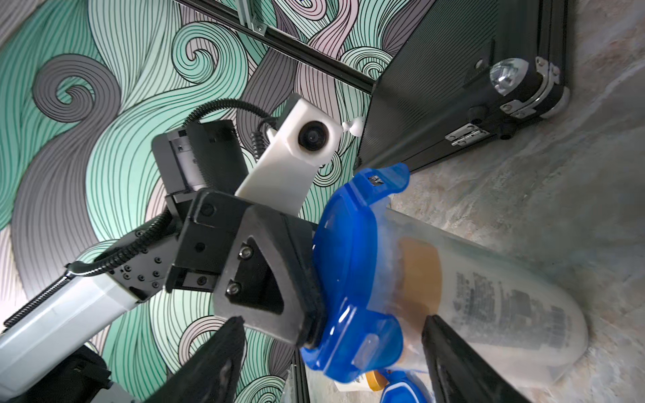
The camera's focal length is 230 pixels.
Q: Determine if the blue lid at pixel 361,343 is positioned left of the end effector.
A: No.
